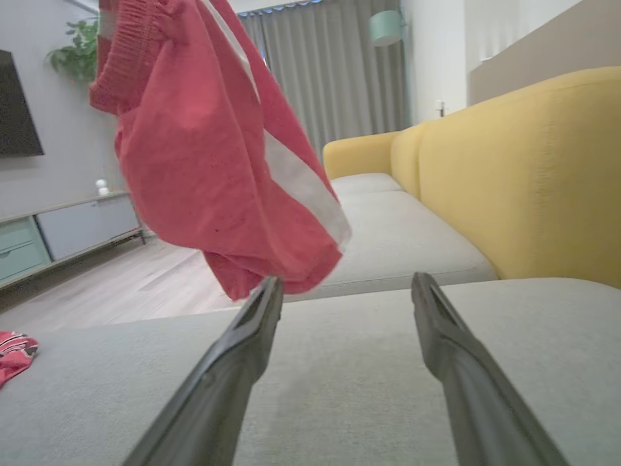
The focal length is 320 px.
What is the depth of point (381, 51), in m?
3.298
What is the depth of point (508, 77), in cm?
122.3
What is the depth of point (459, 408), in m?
0.067
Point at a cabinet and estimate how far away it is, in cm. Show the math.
Position in the image: (84, 224)
Edge pixels: (81, 203), (96, 245)
Size in the image = √((96 − 81)² + (245 − 203)²) = 45 px
Actual size ≈ 31.4 cm
Distance from the camera = focal length × actual size ÷ size in the image = 320 × 31.4 ÷ 45 = 223.3 cm
